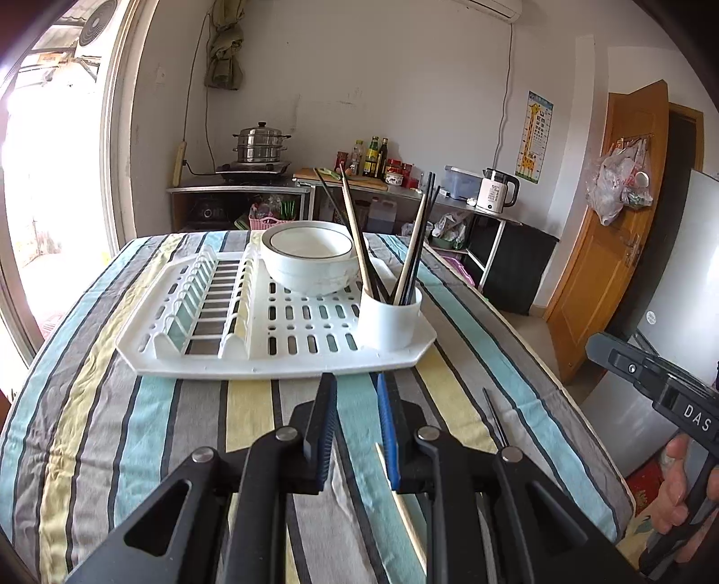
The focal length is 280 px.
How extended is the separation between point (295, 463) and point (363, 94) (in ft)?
5.843

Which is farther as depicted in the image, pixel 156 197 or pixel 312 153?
pixel 312 153

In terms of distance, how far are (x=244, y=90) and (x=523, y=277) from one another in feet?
7.454

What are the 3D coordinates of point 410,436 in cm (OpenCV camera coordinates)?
(1.7, 3.8, 7.6)

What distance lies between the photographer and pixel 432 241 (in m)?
1.651

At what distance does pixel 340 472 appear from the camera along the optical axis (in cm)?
19.6

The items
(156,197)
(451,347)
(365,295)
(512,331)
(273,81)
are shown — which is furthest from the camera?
(273,81)

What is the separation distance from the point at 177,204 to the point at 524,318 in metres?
2.453

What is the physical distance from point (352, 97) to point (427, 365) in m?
1.629

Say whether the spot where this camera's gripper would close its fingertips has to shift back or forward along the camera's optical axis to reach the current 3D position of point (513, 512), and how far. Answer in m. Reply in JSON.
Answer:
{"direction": "back", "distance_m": 0.089}

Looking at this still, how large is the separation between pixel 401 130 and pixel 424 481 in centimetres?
176.3

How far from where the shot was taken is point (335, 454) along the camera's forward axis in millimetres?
210

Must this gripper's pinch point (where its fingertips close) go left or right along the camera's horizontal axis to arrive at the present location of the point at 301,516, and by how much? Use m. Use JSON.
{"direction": "left", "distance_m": 0.039}

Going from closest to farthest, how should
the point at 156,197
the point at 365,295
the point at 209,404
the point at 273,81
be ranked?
1. the point at 209,404
2. the point at 365,295
3. the point at 156,197
4. the point at 273,81

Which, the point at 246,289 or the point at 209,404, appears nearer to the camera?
the point at 209,404

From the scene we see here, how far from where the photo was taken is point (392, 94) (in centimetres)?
127.3

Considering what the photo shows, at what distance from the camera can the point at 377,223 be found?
5.188ft

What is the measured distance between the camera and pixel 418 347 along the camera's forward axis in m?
0.317

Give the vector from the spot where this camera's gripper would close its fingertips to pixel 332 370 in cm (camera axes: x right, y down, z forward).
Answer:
(-2.3, 2.7, 14.2)

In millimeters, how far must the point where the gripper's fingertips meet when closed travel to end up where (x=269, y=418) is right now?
141

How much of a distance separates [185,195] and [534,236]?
2.199m

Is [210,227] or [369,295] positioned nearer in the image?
[369,295]

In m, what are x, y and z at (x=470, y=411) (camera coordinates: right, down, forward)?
(0.124, 0.110, 0.266)

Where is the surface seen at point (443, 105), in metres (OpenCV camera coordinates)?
(0.543, -1.256, 1.300)

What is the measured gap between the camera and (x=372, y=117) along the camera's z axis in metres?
1.354

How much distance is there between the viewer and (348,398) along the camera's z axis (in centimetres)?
26.2

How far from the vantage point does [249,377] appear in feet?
0.820
